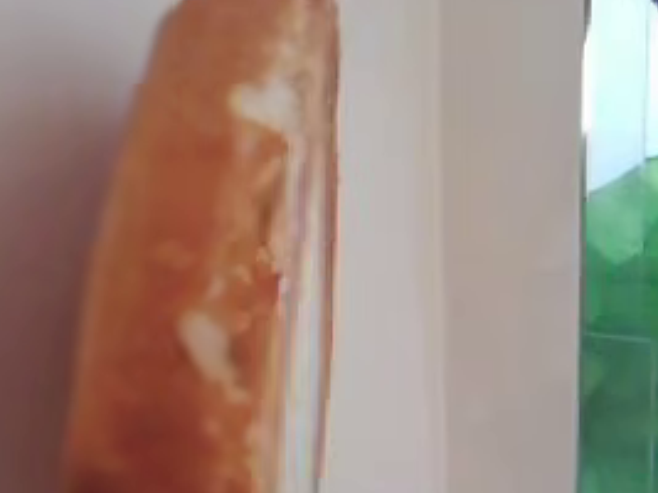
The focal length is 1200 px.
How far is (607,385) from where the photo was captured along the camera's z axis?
0.25 m

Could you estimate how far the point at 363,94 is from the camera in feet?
0.69

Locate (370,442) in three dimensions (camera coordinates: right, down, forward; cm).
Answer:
(0.8, 3.6, 22.6)

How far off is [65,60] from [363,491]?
0.11 m

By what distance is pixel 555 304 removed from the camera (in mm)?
235

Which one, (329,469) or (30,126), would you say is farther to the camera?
(329,469)

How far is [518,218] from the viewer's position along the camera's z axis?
0.23 m

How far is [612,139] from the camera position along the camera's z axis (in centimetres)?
24.3

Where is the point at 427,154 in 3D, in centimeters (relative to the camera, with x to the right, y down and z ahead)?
(1.8, -1.7, 23.3)

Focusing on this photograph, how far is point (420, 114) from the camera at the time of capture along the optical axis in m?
0.23

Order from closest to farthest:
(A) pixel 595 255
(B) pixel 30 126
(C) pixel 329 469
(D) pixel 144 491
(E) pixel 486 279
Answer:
(D) pixel 144 491 → (B) pixel 30 126 → (C) pixel 329 469 → (E) pixel 486 279 → (A) pixel 595 255

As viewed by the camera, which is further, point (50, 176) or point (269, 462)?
point (50, 176)

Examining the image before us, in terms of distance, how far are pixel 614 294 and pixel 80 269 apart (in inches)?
5.81

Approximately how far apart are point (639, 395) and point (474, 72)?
0.251 feet

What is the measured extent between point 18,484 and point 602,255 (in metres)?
0.16

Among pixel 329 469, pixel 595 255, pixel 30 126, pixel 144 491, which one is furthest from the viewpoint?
pixel 595 255

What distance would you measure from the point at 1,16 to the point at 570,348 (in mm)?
136

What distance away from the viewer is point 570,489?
0.801ft

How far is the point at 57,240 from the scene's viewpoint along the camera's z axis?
5.96 inches

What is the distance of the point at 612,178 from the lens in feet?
0.88

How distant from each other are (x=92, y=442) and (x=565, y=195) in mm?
153

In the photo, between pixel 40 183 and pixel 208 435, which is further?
pixel 40 183

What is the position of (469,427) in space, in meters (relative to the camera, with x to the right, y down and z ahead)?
(0.028, 0.037, 0.248)
